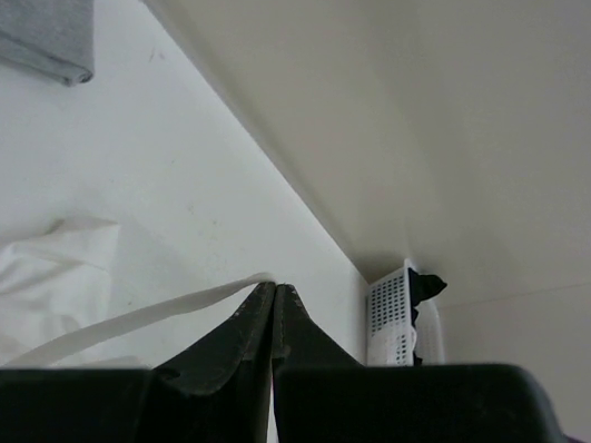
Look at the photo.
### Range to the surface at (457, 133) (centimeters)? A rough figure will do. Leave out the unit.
68

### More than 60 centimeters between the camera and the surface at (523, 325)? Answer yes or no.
yes

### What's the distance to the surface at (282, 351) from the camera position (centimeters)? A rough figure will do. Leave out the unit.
9

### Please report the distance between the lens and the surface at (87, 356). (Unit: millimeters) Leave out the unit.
354

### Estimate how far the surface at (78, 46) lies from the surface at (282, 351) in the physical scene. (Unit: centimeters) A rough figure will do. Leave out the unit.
41

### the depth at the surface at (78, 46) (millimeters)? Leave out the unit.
395

